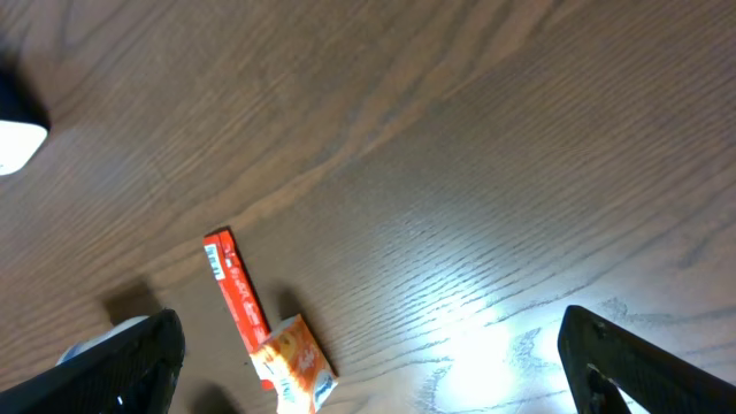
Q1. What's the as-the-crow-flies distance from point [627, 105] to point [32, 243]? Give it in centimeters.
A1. Somewhere around 58.7 cm.

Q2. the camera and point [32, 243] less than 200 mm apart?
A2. No.

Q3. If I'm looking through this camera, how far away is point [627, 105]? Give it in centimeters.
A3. Point [627, 105] sits about 23.1 cm away.

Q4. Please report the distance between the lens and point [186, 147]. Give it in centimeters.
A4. Estimated at 33.2 cm.

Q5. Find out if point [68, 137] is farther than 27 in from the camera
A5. No.

